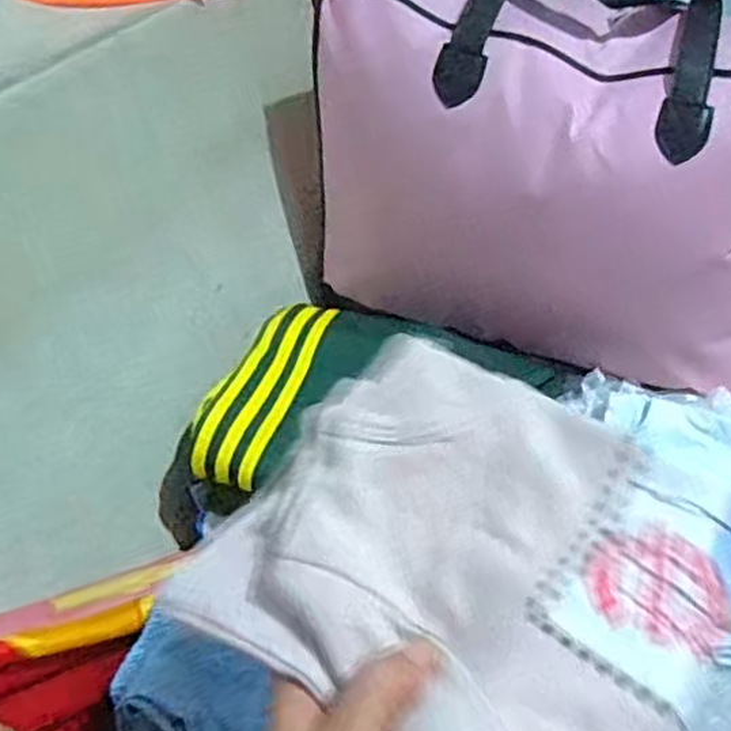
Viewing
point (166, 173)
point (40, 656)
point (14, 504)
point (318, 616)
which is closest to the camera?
point (318, 616)

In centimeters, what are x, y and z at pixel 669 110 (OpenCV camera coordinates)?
(24.6, -20.6, 59.4)

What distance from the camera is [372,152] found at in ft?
2.337

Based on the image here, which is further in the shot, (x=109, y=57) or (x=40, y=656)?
(x=109, y=57)

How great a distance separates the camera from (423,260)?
71.7 centimetres

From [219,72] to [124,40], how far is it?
4.54 inches

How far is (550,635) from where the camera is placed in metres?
0.280

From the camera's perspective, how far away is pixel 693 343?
653 mm

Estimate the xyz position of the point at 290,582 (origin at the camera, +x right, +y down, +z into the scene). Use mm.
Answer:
(-27, 87, 329)

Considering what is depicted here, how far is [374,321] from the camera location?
0.741 m

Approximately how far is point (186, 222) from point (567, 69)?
359mm

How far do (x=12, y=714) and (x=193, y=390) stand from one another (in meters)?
0.277

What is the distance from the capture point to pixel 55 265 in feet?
1.993

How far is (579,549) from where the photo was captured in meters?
0.307

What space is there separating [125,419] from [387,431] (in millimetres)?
363

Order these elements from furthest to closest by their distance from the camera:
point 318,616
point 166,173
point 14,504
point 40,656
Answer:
point 166,173 > point 14,504 > point 40,656 > point 318,616

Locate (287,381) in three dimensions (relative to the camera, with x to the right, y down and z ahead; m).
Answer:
(-0.059, 0.012, 0.674)

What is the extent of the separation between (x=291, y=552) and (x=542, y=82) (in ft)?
1.508

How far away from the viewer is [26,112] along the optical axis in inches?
23.29

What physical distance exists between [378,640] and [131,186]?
1.600 ft

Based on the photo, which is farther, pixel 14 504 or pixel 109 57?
pixel 109 57

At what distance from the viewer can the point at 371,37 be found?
67.6 centimetres
